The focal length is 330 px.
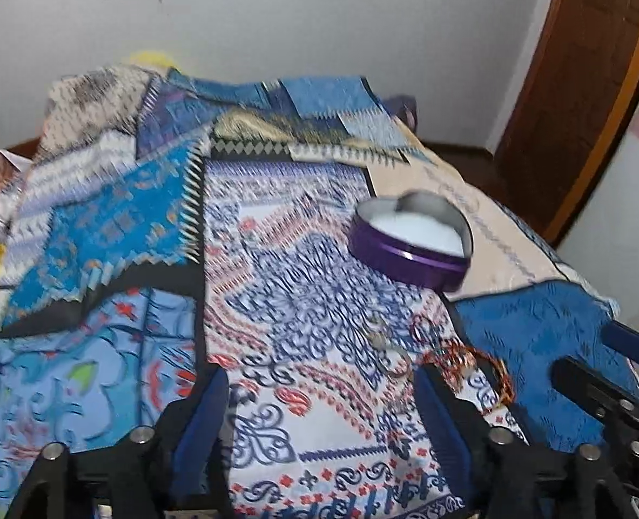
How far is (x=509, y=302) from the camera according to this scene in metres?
0.227

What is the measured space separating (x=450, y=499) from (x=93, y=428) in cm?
16.4

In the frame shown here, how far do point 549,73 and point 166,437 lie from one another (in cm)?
225.9

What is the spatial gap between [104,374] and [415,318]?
18.9 cm

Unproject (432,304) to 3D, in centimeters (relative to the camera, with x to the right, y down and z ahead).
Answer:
(8.1, 3.1, 22.5)

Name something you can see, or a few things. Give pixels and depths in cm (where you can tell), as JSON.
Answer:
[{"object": "purple heart-shaped tin", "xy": [411, 245], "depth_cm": 22.4}, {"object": "patchwork bedspread", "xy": [115, 239], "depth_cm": 21.3}, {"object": "brown door", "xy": [585, 72]}]

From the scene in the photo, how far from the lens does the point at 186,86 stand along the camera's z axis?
613 mm

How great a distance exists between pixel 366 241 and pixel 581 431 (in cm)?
21.1

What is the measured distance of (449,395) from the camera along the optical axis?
0.298 feet

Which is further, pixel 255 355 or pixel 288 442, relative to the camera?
pixel 255 355

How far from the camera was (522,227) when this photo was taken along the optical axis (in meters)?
0.345

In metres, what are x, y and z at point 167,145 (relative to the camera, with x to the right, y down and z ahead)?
(-0.207, -0.159, 0.404)

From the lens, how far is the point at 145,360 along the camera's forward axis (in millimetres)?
132

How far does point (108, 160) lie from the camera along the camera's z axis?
0.382m

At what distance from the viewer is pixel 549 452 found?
0.061 metres

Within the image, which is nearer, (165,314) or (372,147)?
(165,314)

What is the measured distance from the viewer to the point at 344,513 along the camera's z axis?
0.346ft
